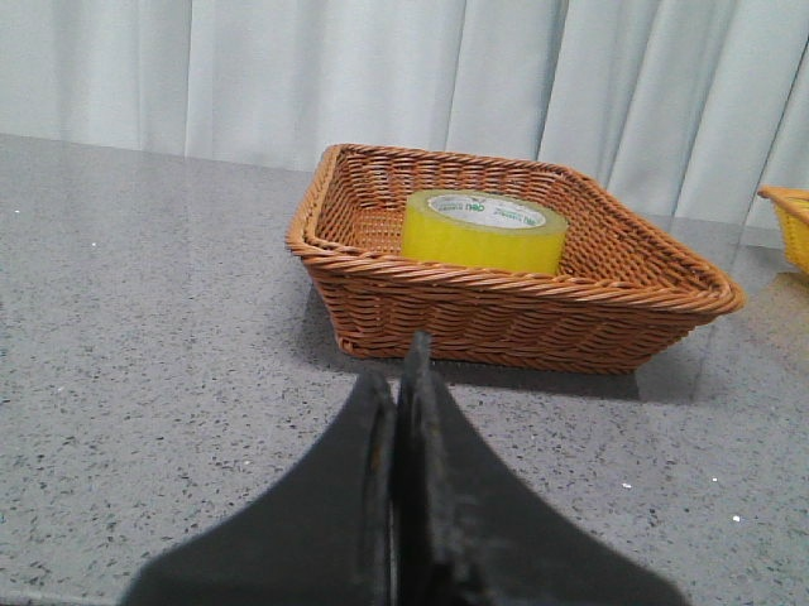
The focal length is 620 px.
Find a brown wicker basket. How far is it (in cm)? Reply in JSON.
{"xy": [630, 293], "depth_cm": 29.9}
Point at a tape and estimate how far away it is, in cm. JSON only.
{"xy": [470, 227], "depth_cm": 37.8}
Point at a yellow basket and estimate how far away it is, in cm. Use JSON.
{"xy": [790, 202], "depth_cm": 59.4}
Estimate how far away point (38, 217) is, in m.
0.50
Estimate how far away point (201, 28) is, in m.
0.70
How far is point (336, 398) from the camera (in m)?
0.30
